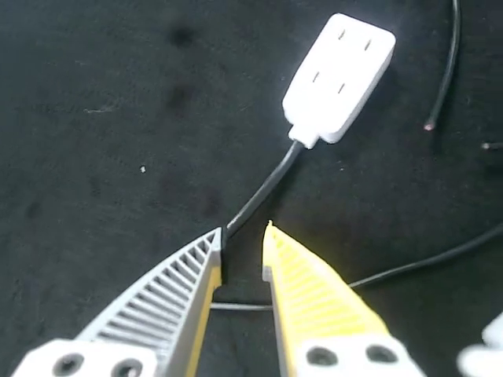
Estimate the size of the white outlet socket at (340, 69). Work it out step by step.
Actual size ≈ 5.7 cm
Edges: (297, 141), (369, 24)
Size in pixels = √((369 − 297)² + (141 − 24)²) = 137 px
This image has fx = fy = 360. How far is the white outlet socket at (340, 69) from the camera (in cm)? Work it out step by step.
Distance = focal length × actual size / size in pixels = 360 × 5.7 / 137 = 15.0 cm
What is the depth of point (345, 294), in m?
0.094
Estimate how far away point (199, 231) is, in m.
0.170
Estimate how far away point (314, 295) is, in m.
0.096
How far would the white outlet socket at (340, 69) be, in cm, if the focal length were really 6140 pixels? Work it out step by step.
Distance = focal length × actual size / size in pixels = 6140 × 5.7 / 137 = 255.5 cm
